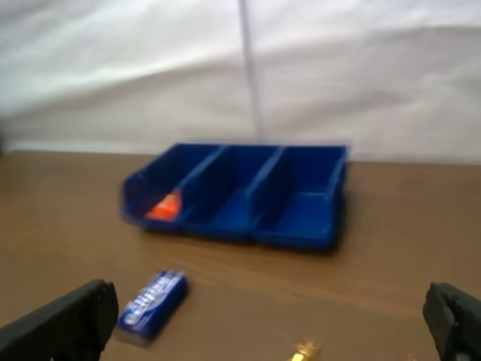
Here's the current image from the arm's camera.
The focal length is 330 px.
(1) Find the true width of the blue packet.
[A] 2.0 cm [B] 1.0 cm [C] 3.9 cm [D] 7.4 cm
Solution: [C] 3.9 cm
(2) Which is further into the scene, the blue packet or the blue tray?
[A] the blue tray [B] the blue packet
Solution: [A] the blue tray
